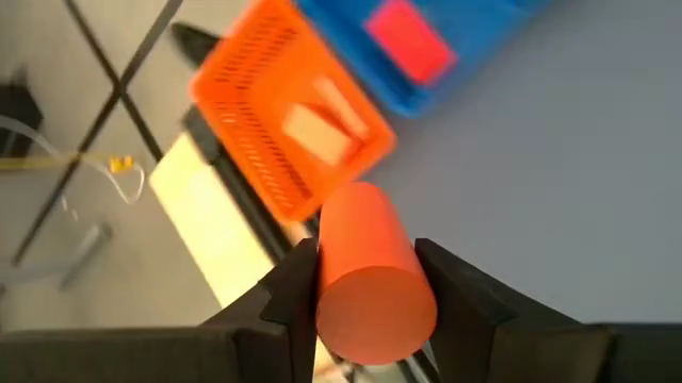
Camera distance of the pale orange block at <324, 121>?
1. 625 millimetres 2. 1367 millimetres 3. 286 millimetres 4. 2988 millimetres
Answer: 3
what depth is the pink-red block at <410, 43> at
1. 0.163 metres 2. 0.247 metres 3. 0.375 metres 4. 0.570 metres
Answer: 2
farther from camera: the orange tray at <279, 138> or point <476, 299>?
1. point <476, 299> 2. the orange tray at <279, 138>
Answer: 2
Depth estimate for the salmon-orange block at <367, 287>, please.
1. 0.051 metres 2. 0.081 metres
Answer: 2
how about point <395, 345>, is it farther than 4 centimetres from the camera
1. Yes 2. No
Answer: 1
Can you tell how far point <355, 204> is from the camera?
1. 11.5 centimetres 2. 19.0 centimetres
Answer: 1
